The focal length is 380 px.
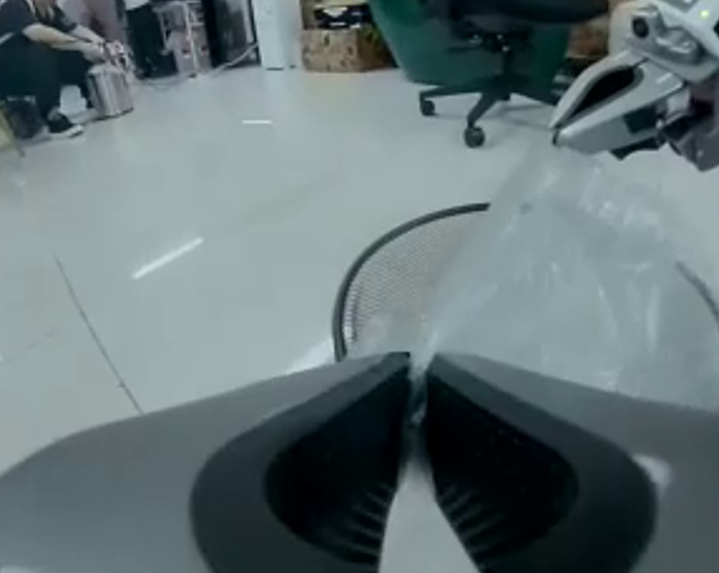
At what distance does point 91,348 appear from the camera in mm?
601

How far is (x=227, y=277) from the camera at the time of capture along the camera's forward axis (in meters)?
0.71

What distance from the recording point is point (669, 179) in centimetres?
74.7

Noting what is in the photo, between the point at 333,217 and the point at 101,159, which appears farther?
the point at 101,159

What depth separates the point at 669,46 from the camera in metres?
0.18

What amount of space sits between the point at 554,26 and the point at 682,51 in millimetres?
927

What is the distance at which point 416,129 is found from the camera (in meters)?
1.24

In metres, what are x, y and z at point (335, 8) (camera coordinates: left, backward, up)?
(0.216, -2.100, 1.829)

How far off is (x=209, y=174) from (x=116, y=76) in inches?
65.78

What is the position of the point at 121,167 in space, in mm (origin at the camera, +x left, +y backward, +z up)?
(899, -1281, 394)

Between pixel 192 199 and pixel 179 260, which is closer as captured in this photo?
pixel 179 260

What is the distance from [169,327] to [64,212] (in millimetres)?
764

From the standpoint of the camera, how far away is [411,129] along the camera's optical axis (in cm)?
125.0

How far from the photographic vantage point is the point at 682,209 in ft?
2.13

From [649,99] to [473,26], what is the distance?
106.0 centimetres

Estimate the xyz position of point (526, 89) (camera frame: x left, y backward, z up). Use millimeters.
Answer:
(-578, -1104, 666)

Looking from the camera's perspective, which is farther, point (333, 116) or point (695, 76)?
point (333, 116)

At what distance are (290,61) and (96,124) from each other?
155.1 centimetres

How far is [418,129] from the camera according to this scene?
1.24 m

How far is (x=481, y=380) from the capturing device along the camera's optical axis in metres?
0.08

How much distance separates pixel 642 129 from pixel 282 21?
10.257ft

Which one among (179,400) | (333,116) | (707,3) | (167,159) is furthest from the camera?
(333,116)

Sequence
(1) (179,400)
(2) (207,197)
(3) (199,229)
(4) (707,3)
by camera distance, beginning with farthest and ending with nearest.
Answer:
(2) (207,197) > (3) (199,229) > (1) (179,400) > (4) (707,3)
